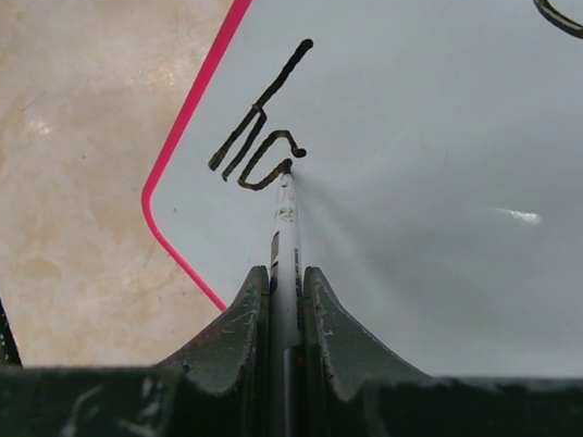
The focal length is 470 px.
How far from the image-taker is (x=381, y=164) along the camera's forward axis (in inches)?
6.63

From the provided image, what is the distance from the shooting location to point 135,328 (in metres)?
0.292

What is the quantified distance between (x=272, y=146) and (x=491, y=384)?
16.2 cm

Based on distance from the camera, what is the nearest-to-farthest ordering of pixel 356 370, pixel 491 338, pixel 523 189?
pixel 356 370 → pixel 523 189 → pixel 491 338

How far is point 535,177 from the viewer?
142mm

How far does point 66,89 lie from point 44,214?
0.266 ft

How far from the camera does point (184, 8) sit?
30.4 centimetres

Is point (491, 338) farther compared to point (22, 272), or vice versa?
point (22, 272)

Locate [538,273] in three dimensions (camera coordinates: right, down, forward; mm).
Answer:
(84, 19, 157)

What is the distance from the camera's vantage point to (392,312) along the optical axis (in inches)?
7.76

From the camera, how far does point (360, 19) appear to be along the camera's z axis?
0.479ft

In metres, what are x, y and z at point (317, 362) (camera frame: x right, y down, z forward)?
(0.004, 0.024, 0.079)

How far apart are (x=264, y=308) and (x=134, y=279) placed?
0.682ft

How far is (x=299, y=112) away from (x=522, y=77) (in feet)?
0.250

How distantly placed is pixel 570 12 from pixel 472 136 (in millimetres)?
43

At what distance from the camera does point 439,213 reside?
0.545ft

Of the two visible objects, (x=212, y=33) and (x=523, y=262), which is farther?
(x=212, y=33)

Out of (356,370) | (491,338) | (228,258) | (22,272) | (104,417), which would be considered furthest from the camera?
(22,272)

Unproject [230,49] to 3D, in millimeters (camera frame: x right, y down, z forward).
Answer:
(-23, -64, 177)

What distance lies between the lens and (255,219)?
0.702 feet

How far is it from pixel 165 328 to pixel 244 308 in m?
0.202

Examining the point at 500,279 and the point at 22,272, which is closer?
the point at 500,279

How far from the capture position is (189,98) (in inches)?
7.91
